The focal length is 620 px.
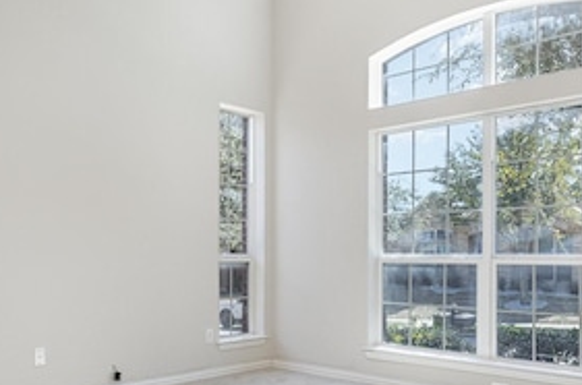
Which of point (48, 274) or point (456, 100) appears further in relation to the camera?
point (456, 100)

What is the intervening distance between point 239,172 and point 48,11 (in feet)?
7.30

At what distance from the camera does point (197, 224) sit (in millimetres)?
5261

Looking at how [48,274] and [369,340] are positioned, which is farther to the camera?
[369,340]

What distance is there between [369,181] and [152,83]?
77.2 inches

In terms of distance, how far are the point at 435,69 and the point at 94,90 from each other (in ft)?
8.70

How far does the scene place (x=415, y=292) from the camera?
16.9 ft

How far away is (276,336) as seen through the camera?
5.85m

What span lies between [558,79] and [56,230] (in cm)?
355

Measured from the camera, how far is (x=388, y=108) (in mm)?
5340

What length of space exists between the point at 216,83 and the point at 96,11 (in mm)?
1280

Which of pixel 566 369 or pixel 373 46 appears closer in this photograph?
pixel 566 369

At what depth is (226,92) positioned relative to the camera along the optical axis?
5.64 metres

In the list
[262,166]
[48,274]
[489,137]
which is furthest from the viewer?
[262,166]

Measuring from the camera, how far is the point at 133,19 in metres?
4.88

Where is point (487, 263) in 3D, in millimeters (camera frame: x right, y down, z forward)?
(1414, 549, 4789)

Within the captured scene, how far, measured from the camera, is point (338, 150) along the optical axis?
558cm

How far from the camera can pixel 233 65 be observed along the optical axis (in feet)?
18.8

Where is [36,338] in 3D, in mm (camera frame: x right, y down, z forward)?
(-1765, 1004, 4001)

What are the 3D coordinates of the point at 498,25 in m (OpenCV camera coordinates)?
(1.46, -1.18, 4.97)

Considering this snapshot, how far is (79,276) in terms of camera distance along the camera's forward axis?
14.2 ft

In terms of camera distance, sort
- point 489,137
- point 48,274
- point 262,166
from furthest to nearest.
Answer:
point 262,166 → point 489,137 → point 48,274

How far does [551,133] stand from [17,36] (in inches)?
145
